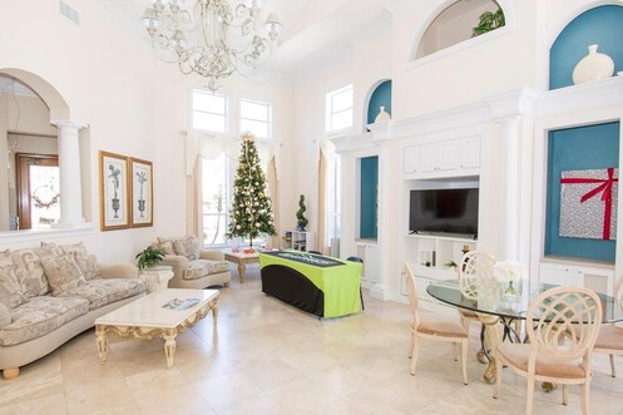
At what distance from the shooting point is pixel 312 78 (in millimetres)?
8893

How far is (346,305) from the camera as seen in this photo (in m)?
4.88

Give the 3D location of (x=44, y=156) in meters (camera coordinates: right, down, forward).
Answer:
(-6.18, -1.18, 7.76)

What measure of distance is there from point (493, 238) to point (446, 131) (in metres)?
1.60

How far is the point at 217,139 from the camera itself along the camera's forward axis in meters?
7.95

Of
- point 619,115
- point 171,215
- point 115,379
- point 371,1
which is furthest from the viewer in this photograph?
point 171,215

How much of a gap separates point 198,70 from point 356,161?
3.49 m

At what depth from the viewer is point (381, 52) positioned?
6.72m

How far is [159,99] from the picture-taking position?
23.3 ft

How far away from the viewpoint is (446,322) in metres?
3.37

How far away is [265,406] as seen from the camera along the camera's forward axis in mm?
2658

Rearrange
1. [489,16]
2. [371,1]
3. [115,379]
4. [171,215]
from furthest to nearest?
[171,215], [371,1], [489,16], [115,379]

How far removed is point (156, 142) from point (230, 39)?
8.74ft

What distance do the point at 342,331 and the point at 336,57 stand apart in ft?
20.5

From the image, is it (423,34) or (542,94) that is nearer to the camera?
(542,94)

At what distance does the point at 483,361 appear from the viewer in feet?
11.8

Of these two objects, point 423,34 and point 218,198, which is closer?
point 423,34

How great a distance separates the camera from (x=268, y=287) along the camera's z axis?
579 cm

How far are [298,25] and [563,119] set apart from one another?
4894mm

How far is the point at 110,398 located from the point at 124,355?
874 millimetres

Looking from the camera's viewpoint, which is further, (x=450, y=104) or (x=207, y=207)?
(x=207, y=207)

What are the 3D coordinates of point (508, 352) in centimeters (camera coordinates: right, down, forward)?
(149, 112, 280)

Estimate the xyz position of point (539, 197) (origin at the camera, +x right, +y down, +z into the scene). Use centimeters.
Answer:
(277, -11, 462)
